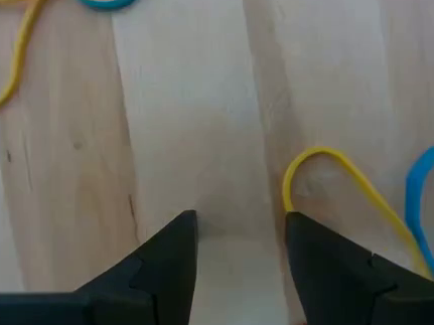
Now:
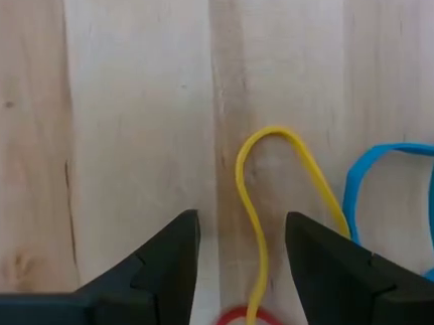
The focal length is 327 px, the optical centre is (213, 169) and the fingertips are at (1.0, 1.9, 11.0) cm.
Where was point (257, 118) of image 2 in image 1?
[306, 133]
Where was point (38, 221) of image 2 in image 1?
[109, 247]
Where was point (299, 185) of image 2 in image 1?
[351, 194]
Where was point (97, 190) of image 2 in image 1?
[160, 216]
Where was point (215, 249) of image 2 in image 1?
[278, 266]
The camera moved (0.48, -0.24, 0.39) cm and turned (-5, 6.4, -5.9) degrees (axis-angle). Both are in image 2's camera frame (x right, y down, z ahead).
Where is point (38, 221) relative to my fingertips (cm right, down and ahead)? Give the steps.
Same point in image 1: (109, 247)
Lens distortion: small
Without the rotation = (109, 247) rotated by (5, -6.4, 5.9) degrees = (63, 207)
Shift in x = 63 − 38 = 25 px
Pixels from centre = 63 − 213 = -150 px
Depth = (focal length × move right − pixels from centre × move ahead) ÷ shift = (327 × 0.48 − (-150) × 0.39) ÷ 25 = (156.96 − (-58.5)) ÷ 25 = 215.46 ÷ 25 = 8.6 cm
Right of the camera = (x − centre x) × depth ÷ focal length = (38 − 213) × 8.6 ÷ 327 = -4.6 cm
Down from the camera = (y − centre y) × depth ÷ focal length = (221 − 169) × 8.6 ÷ 327 = 1.4 cm
From the fingertips = (right, down, depth) − fingertips = (-4.6, 1.4, 8.6) − (1.0, 1.9, 11.0) = (-5.6, -0.5, -2.4) cm
Is that point where the fingertips would close? no
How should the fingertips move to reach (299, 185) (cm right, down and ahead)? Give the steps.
Same point in image 1: (351, 194)
Lens distortion: small, but the parallax is too slight for a reliable depth
Depth ≈ 9.9 cm
Right of the camera = (x − centre x) × depth ÷ focal length = (299 − 213) × 9.9 ÷ 327 = 2.6 cm
Down from the camera = (y − centre y) × depth ÷ focal length = (185 − 169) × 9.9 ÷ 327 = 0.5 cm
From the fingertips = (right, down, depth) − fingertips = (2.6, 0.5, 9.9) − (1.0, 1.9, 11.0) = (1.6, -1.4, -1.1) cm
Is that point where the fingertips would close? maybe
